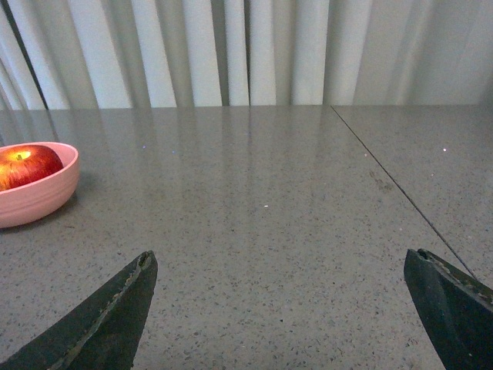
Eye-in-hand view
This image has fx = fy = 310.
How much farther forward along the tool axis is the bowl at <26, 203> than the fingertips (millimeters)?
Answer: 171 mm more.
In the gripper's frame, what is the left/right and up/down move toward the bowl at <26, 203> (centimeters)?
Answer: It's 22.2 cm to the left and 9.0 cm down.
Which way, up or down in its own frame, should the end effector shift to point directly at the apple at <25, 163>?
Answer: Move the gripper down.
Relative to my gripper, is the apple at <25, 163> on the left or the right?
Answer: From what I can see, left.
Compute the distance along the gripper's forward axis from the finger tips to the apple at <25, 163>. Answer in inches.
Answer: The apple at <25, 163> is 8.8 in ahead.
